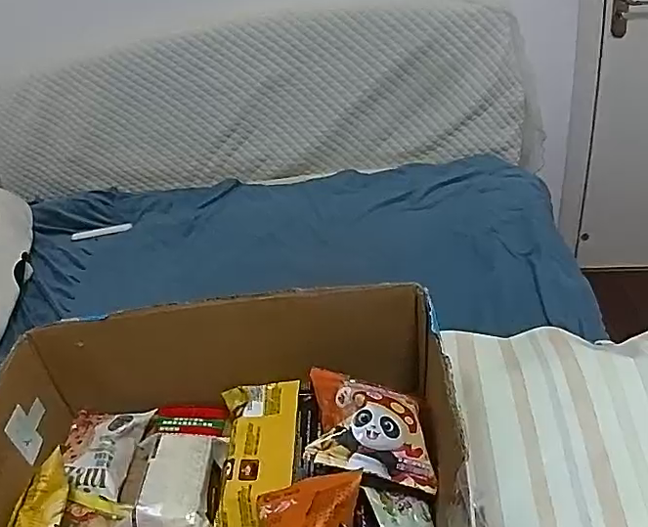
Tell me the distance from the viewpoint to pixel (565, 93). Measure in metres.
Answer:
The depth is 1.842 m.
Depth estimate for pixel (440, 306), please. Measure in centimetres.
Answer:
That's 122.7 cm.
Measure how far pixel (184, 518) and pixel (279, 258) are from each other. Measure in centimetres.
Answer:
Looks like 109.1 cm.
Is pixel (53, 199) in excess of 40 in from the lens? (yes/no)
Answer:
Yes.
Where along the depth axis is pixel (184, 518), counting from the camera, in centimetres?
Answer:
Roughly 39.4 cm from the viewpoint.
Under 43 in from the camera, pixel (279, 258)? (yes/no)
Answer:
No.
